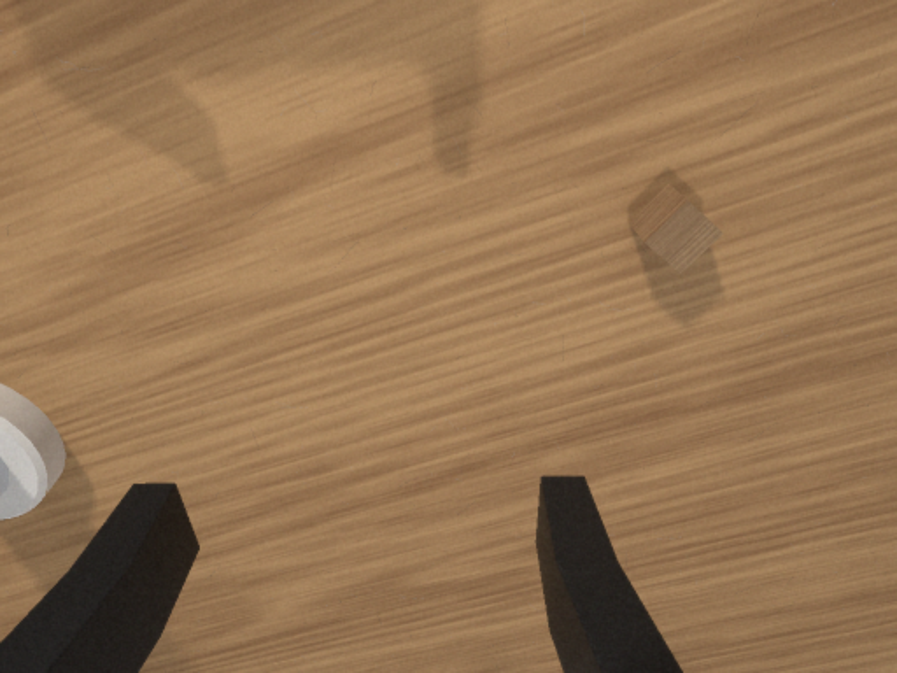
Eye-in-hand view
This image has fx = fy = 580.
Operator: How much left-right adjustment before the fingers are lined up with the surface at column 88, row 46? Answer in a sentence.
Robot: It comes to 11cm left.
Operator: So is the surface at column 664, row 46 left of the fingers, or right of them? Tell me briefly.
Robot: Right.
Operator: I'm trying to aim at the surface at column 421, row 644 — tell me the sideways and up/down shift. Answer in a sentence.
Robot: Shift it 0cm right and 30cm down.
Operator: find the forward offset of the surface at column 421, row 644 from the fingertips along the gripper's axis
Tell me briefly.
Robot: About 15cm.
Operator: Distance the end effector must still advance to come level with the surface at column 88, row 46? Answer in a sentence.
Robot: I'd say 15cm.
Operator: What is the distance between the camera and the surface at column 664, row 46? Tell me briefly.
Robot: Roughly 22cm.
